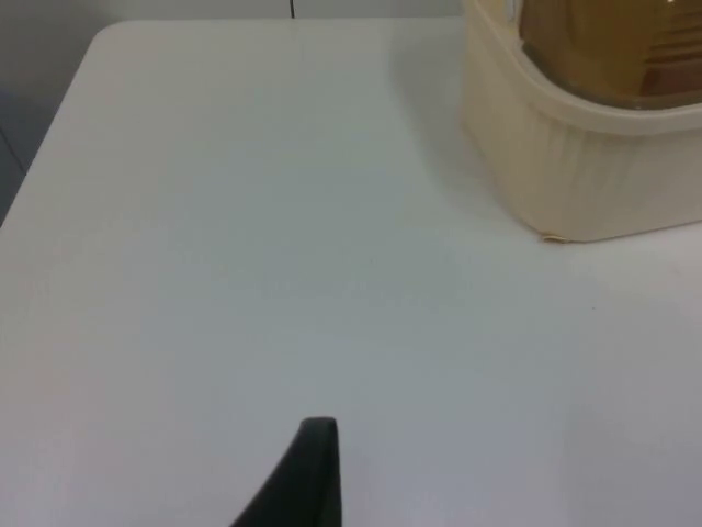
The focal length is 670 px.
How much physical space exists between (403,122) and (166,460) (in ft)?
1.20

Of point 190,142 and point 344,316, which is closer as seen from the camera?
point 344,316

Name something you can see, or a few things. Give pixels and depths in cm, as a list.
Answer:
- box (569,164): 45.7 cm

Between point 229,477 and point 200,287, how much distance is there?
151 millimetres

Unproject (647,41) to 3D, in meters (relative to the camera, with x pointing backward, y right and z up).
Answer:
(-0.394, 0.170, 0.136)

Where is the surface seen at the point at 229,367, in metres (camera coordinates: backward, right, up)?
(-0.438, -0.082, -0.059)

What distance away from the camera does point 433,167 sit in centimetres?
57.2

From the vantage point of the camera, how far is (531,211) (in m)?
0.51

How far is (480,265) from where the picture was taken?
0.49 metres

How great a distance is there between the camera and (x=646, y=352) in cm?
43.9

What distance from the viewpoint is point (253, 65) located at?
68.6 centimetres

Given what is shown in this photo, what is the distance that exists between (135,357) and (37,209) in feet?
0.60

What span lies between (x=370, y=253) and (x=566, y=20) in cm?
20.4

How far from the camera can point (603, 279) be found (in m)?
0.48

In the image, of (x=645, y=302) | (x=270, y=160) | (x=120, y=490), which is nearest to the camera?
(x=120, y=490)

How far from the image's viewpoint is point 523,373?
0.43 meters

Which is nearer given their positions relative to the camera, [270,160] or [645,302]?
[645,302]

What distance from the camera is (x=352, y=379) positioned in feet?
1.41
